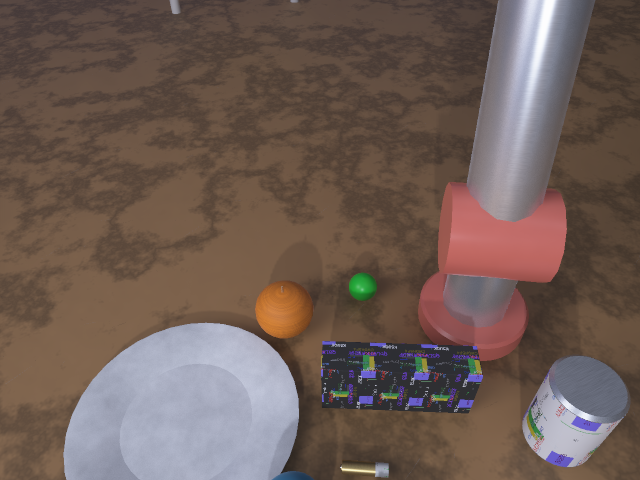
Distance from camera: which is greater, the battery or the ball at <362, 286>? The ball
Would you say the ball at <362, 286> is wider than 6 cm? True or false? False
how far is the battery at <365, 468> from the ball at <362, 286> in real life Approx. 23.6 cm
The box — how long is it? Approx. 17.1 cm
